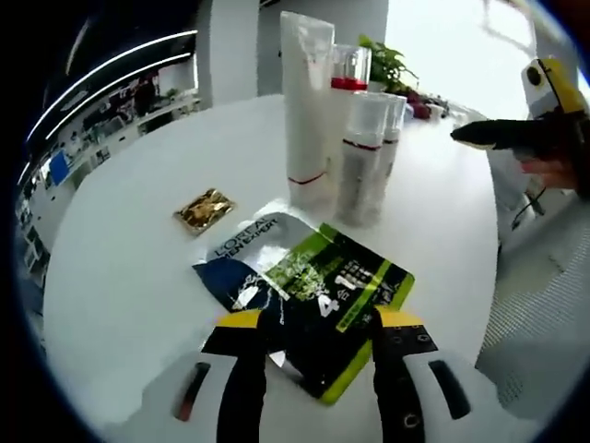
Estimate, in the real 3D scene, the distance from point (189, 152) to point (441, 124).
105.7 centimeters
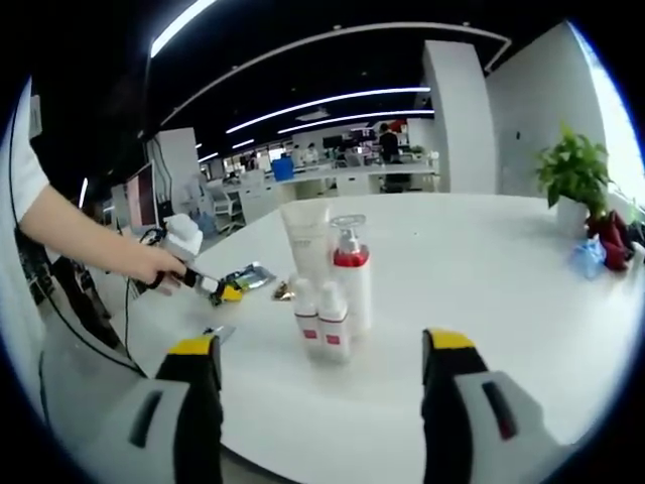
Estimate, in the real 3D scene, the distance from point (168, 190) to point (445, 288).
470.9 centimeters
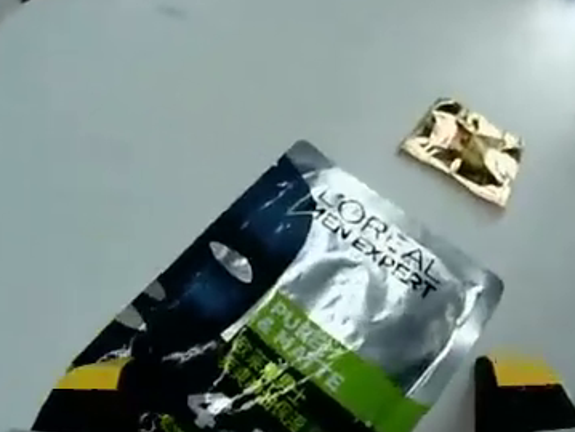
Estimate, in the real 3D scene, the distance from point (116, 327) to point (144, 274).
2.7 centimeters
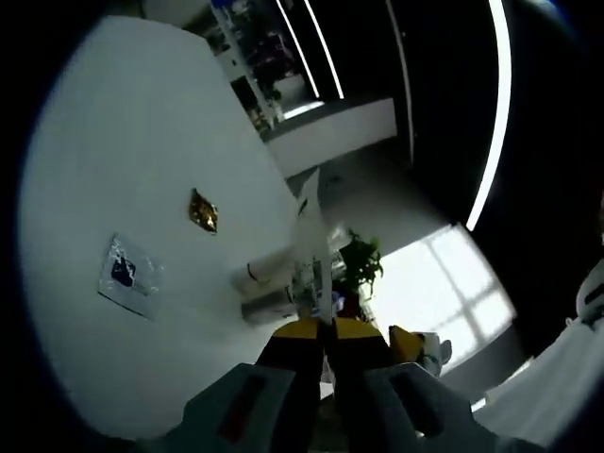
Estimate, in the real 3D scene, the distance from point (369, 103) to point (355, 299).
257.1 centimeters
